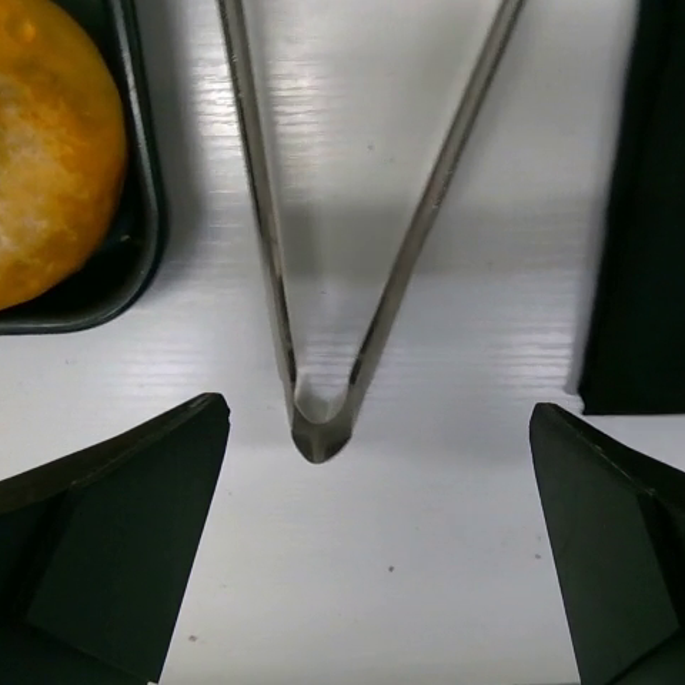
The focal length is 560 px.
Is the dark tray near (117, 274) less than 0.07 m from where the fingers end? no
how far sideways is the round bun near (32, 179) from the tool tip
Measure in m. Positive means left. 0.088
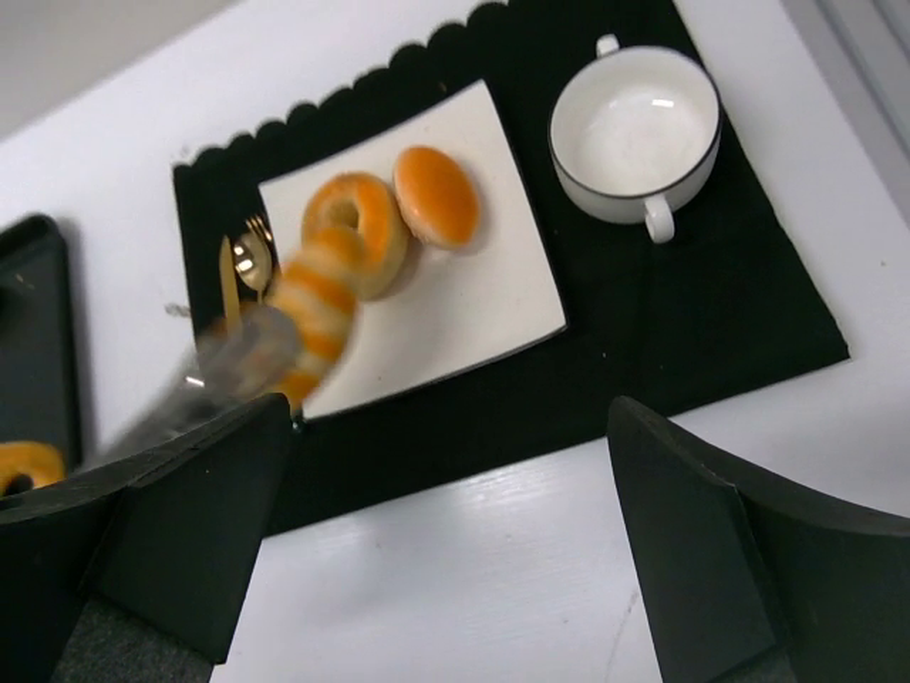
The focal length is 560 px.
Is the round bun near (434, 191) less than 0.54 m from where the fingers end? yes
how far sideways is the black placemat near (703, 319) from the tool tip
Measure in m. Count left as positive. -0.155
